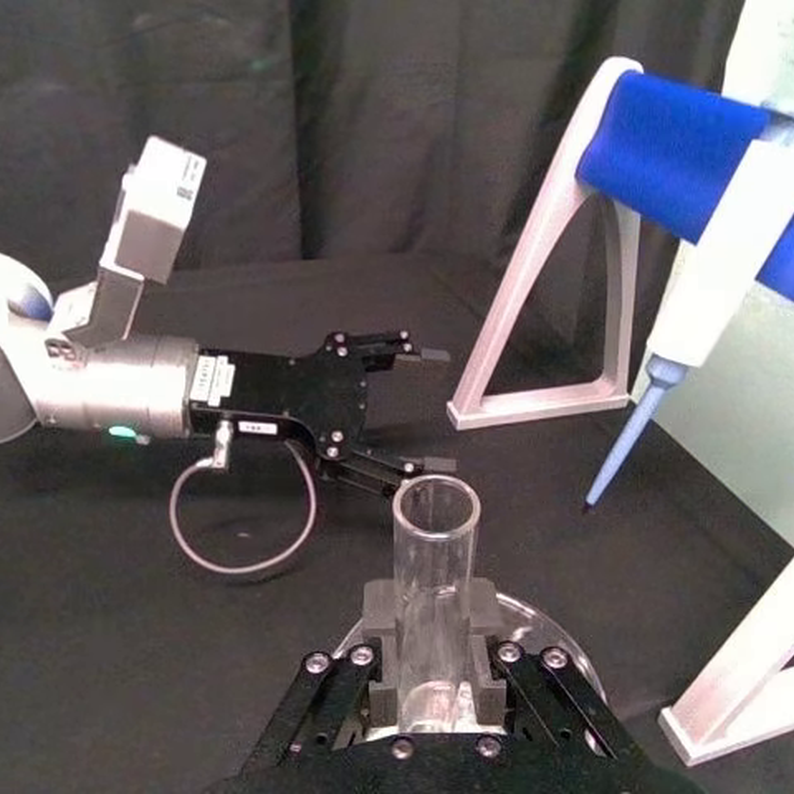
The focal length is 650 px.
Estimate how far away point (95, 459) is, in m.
0.47
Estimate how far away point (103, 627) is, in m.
0.36
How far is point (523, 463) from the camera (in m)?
0.50
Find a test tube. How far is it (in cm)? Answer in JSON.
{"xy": [437, 508], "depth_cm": 14.2}
